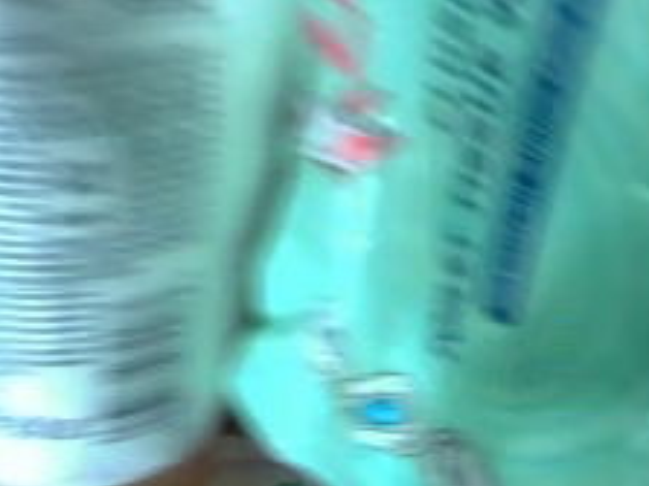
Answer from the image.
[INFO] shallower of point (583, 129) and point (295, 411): point (583, 129)
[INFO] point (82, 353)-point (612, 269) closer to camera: point (612, 269)
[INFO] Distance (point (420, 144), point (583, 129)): 0.8 inches
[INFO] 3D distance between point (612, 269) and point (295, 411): 2.6 inches
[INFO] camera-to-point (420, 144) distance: 4.1 inches
